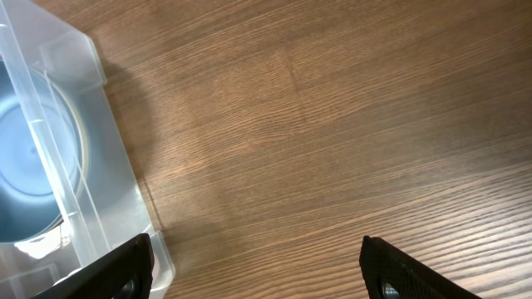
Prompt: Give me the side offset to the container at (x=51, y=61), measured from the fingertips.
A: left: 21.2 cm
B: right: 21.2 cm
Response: A: left: 21.2 cm

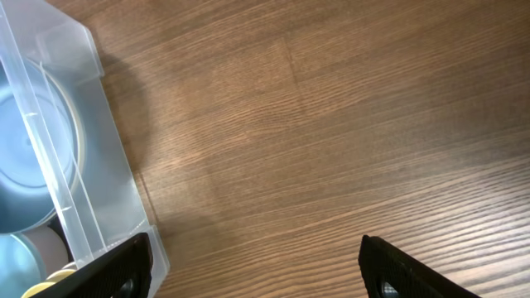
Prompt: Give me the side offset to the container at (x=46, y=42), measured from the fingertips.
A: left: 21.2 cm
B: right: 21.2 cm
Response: A: left: 21.2 cm

